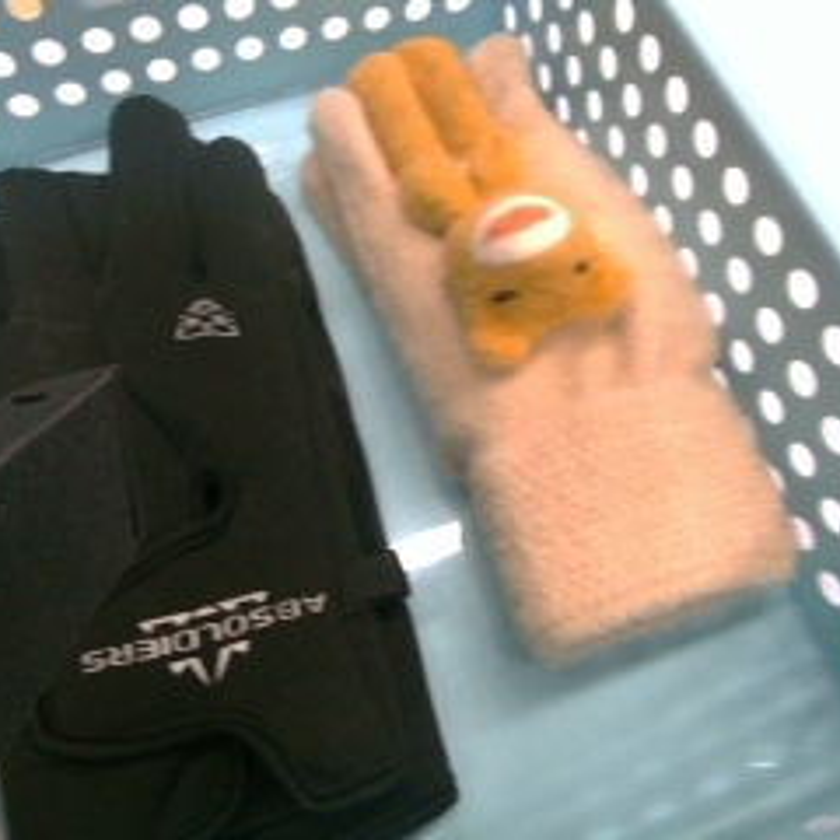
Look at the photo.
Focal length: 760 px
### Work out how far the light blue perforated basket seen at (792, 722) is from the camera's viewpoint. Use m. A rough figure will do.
0.19 m

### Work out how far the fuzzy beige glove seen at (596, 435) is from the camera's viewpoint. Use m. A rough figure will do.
0.18 m

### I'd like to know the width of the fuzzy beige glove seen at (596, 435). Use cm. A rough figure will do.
7 cm

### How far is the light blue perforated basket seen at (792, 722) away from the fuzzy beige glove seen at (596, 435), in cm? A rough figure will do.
9 cm

